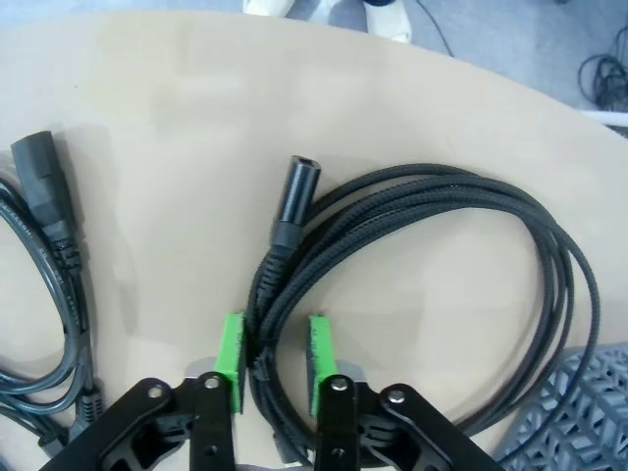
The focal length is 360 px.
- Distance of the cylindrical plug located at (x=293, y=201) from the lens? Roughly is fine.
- The cylindrical plug located at (x=293, y=201) sits about 12 centimetres away.
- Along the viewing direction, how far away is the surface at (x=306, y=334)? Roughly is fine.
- It's about 15 centimetres away.
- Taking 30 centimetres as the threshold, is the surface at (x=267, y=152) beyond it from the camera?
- nope
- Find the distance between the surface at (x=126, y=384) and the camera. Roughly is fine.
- I'd estimate 16 centimetres.
